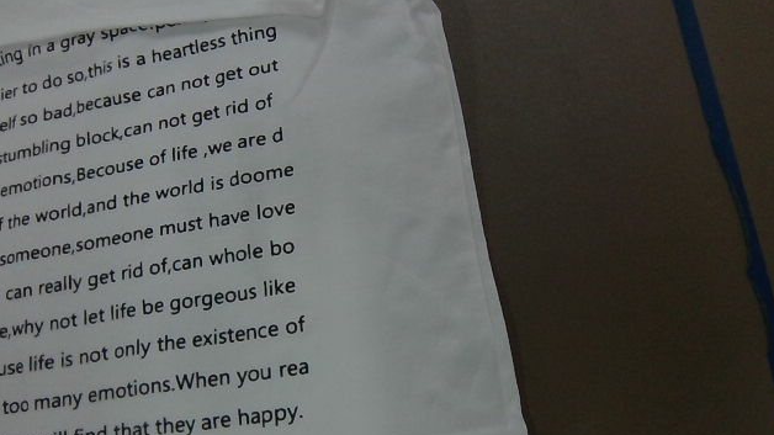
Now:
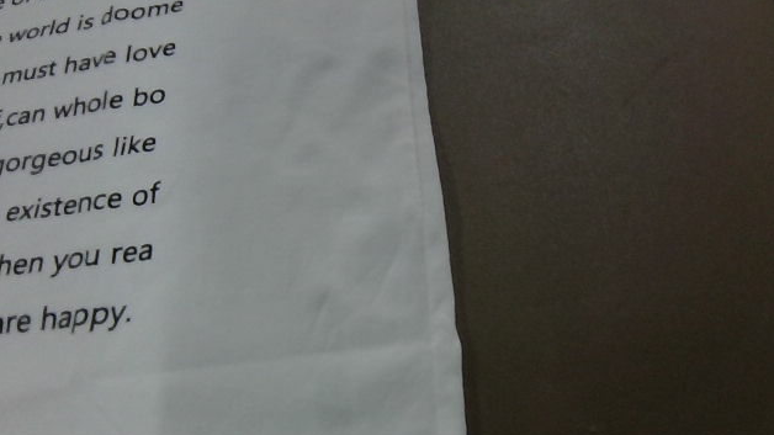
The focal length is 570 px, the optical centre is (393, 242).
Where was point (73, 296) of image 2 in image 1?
[257, 401]
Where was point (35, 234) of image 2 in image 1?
[218, 356]
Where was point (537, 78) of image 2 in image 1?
[563, 235]
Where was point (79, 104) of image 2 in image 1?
[228, 253]
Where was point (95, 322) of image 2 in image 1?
[278, 419]
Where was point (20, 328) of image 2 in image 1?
[224, 424]
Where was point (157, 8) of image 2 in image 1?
[273, 171]
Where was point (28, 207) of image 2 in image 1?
[208, 336]
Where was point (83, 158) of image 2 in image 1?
[241, 297]
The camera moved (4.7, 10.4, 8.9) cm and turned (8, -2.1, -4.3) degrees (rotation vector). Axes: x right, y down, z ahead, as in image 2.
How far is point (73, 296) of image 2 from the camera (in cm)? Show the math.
In image 1: (257, 401)
Lens distortion: small
Corrected for the turn = (257, 401) rotated by (-8, 2.1, 4.3) degrees = (258, 478)
Shift in x = 258 − 73 = 185 px
Pixels from centre = 258 − 393 = -135 px
Depth = (focal length × move right − pixels from centre × move ahead) ÷ shift = (570 × 4.7 − (-135) × 8.9) ÷ 185 = (2679 − (-1201.5)) ÷ 185 = 3880.5 ÷ 185 = 21.0 cm
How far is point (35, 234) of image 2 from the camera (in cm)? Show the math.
In image 1: (218, 356)
Lens distortion: small
Corrected for the turn = (218, 356) rotated by (-8, 2.1, 4.3) degrees = (223, 427)
Shift in y = 427 − 234 = 193 px
Pixels from centre = 427 − 242 = 185 px
Depth = (focal length × move down − pixels from centre × move ahead) ÷ shift = (570 × 10.4 − 185 × 8.9) ÷ 193 = (5928 − 1646.5) ÷ 193 = 4281.5 ÷ 193 = 22.2 cm
